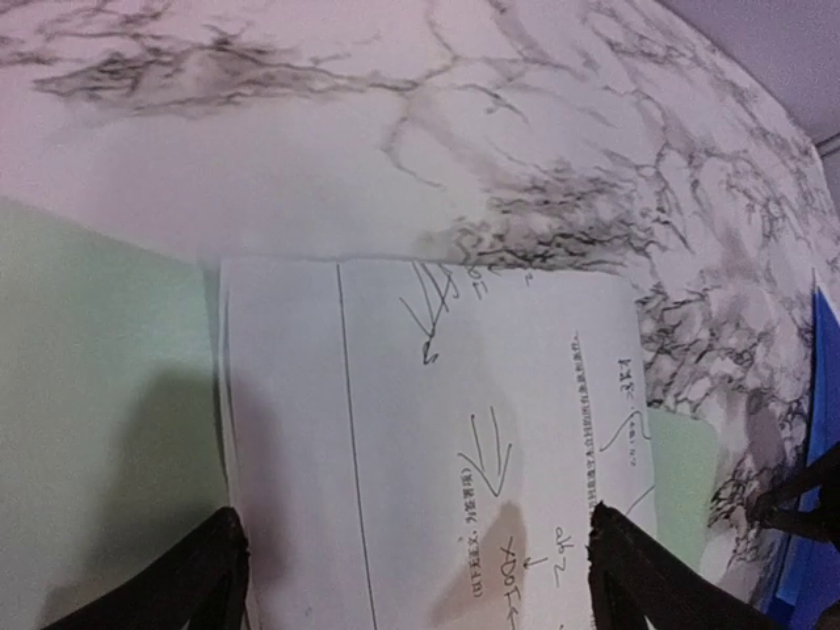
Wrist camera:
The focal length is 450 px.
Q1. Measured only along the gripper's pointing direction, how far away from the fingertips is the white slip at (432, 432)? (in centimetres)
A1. 3.2 cm

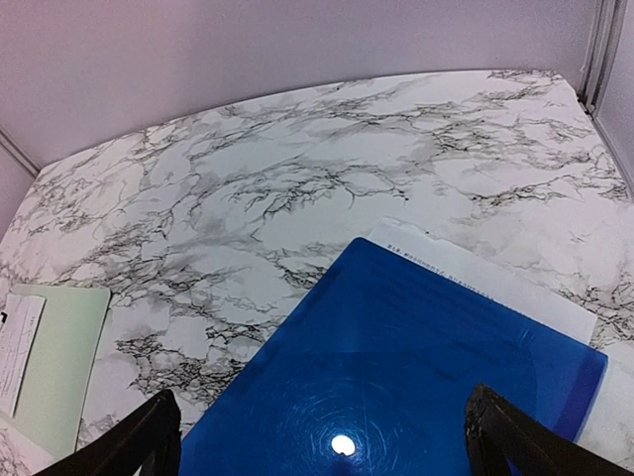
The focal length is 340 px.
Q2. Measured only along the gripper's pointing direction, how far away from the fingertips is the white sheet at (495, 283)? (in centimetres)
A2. 14.2 cm

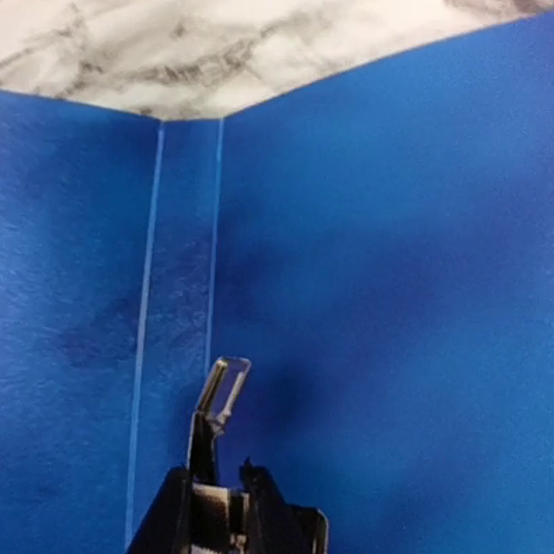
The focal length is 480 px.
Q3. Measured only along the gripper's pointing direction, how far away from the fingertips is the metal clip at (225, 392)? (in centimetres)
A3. 2.6 cm

